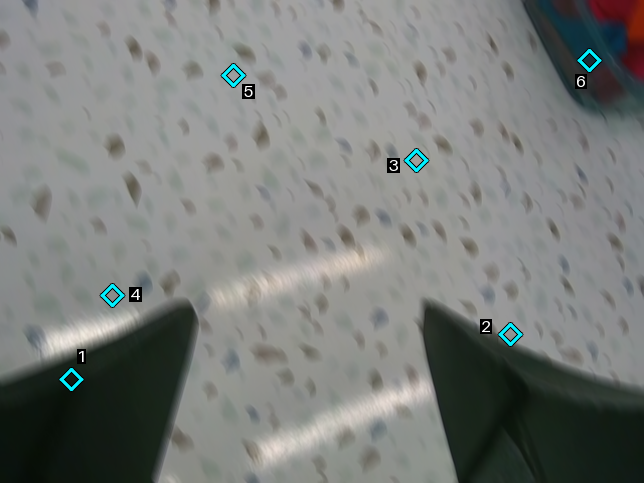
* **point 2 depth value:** 0.430 m
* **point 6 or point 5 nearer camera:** point 5
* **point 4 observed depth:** 0.334 m
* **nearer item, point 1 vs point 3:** point 1
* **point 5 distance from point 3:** 0.223 m
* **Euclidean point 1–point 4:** 0.292 m
